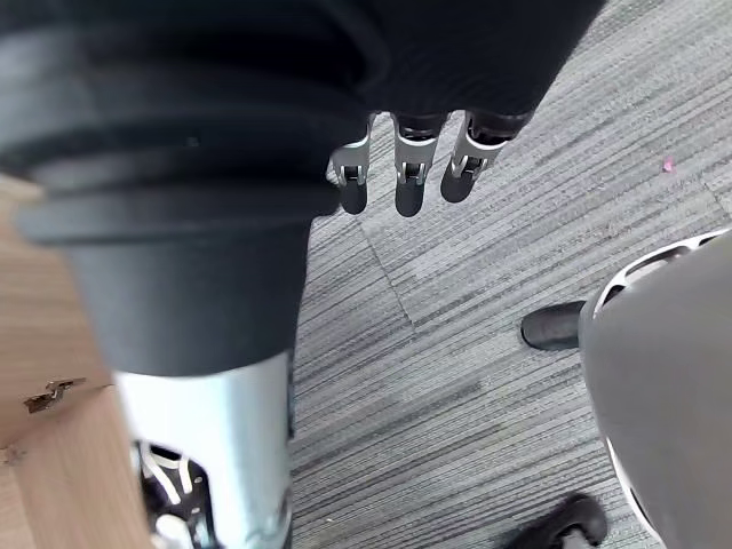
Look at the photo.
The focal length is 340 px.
Camera-wise, the spot at pixel (287, 262) or the spot at pixel (647, 426), which is closer?
Options: the spot at pixel (287, 262) | the spot at pixel (647, 426)
the spot at pixel (287, 262)
Quick one: depth of the spot at pixel (716, 37)?
Options: 230 mm | 484 mm | 1018 mm
484 mm
Need depth of the spot at pixel (482, 148) from the camera.
Options: 130 mm | 197 mm | 299 mm
130 mm
How far do you reckon the spot at pixel (716, 37) is from the spot at pixel (287, 262)?
Options: 787 mm | 1232 mm
787 mm
Determine whether the spot at pixel (654, 41) is positioned farther from the camera than the spot at pixel (364, 64).
Options: No | Yes
Yes
